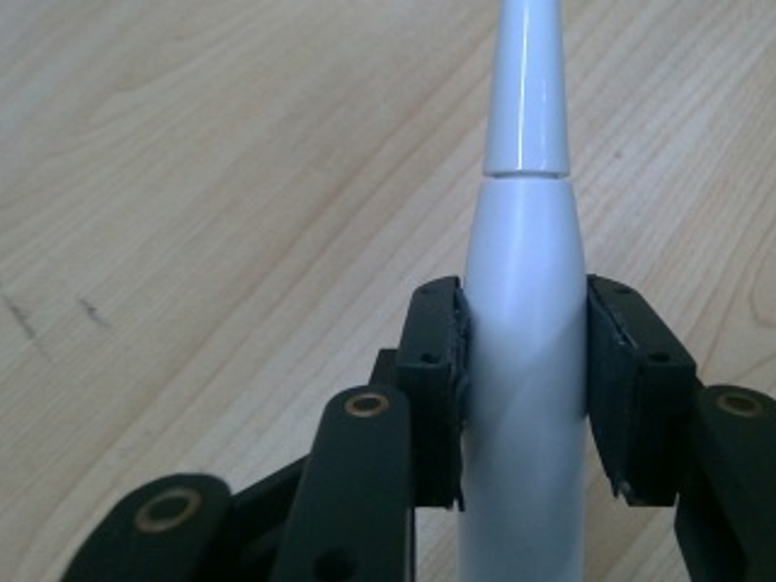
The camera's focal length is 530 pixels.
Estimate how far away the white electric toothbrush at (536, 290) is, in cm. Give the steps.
Physical size ≈ 2.2 cm
Edge pixels: (464, 290), (586, 291)
Size in pixels = √((586 - 464)² + (291 - 290)²) = 122 px
Distance from the camera = focal length × physical size / size in pixels = 530 × 2.2 / 122 = 9.6 cm
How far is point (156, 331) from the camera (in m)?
0.18
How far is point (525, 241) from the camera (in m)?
0.09
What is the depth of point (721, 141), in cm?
17.3
